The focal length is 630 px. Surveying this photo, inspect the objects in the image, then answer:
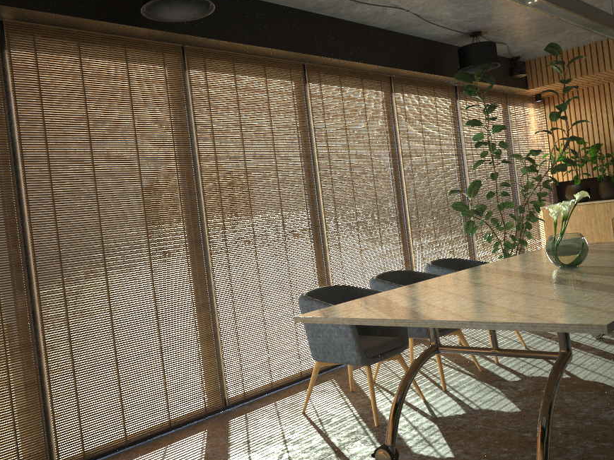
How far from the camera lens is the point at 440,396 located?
4.94 m

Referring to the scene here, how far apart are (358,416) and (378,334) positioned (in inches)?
26.9

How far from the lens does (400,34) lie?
279 inches

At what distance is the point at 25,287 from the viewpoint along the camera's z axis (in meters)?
4.15

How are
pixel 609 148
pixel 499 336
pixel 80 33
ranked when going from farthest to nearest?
pixel 609 148 > pixel 499 336 > pixel 80 33

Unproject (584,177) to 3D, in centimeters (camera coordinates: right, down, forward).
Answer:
(447, -84, 1007)

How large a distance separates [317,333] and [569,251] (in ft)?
6.27

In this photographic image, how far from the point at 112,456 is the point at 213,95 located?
298 centimetres

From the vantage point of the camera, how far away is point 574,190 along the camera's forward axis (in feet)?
31.9

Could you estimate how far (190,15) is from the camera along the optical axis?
443cm

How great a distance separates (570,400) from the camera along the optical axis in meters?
4.48

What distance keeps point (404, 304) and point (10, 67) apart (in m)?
3.01

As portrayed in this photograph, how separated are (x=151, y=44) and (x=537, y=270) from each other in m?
3.45

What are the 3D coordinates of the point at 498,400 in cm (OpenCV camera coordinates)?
(142, 127, 465)

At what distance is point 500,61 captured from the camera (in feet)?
29.0

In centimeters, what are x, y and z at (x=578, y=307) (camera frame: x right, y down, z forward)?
(130, 37, 300)

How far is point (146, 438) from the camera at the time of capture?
473cm

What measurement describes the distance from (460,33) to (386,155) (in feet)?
5.83

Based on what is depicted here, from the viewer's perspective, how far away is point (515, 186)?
9.40 metres

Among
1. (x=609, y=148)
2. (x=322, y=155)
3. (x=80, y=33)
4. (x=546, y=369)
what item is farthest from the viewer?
(x=609, y=148)

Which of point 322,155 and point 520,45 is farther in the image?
point 520,45

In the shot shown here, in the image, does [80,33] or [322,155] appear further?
[322,155]
